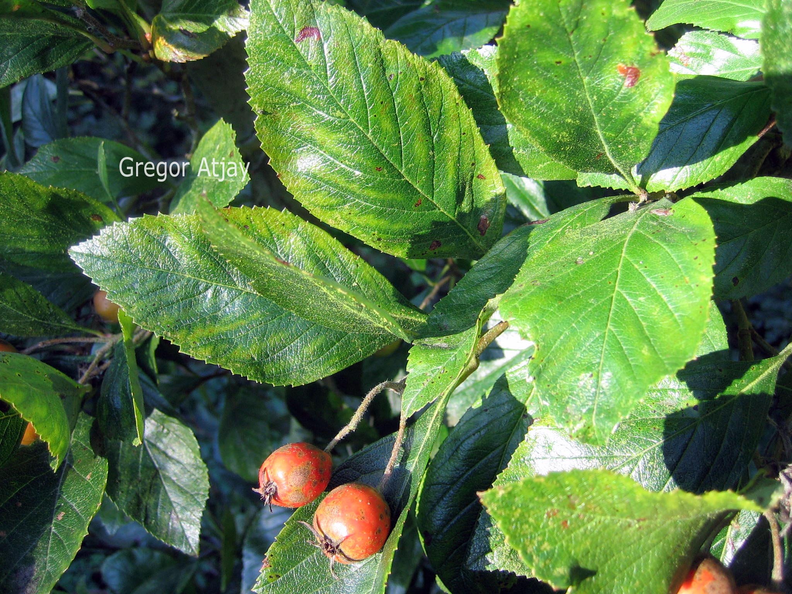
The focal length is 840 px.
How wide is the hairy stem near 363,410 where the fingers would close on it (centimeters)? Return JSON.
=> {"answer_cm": 0.2}
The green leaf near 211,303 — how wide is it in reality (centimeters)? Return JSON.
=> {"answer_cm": 3.3}
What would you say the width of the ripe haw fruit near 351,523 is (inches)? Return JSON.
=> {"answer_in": 0.7}
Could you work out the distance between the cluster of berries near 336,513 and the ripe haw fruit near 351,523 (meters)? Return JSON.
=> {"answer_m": 0.005}
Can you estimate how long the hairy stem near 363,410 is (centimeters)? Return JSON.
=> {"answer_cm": 2.5}
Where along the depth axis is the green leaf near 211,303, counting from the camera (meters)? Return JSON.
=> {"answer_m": 0.199}
